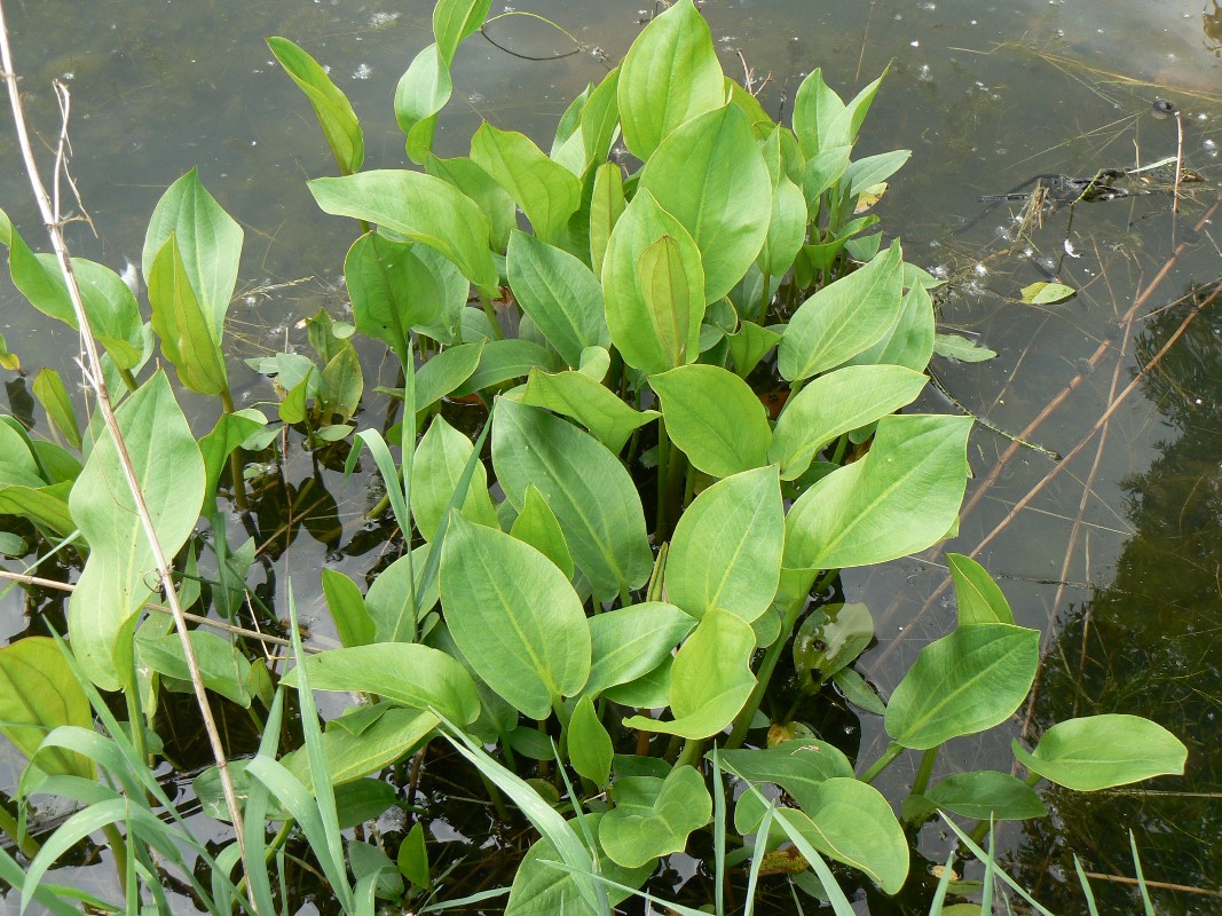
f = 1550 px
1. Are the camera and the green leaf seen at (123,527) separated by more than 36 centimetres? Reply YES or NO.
YES
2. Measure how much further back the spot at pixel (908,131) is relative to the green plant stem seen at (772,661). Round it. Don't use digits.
fifty centimetres
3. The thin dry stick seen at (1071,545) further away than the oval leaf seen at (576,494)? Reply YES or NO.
YES
